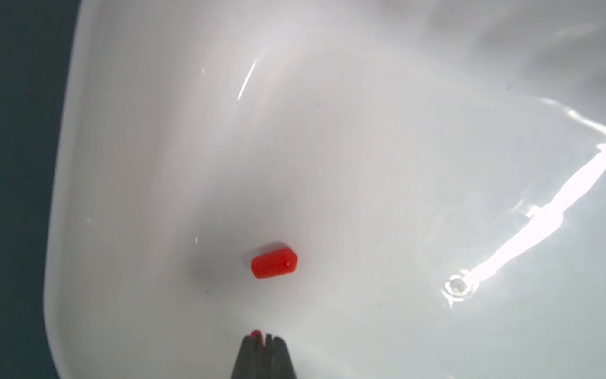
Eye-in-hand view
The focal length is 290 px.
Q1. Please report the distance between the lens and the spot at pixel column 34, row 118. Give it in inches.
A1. Close to 5.3 inches.

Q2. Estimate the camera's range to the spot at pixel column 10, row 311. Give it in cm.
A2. Maybe 17.3 centimeters.

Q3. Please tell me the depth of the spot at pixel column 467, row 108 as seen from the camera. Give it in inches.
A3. The camera is 3.9 inches from the spot at pixel column 467, row 108.

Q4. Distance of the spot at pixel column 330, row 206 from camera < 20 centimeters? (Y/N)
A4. Y

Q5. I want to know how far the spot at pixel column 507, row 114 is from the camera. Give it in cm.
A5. About 9.7 centimeters from the camera.

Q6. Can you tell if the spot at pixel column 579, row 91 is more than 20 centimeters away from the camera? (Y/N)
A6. N

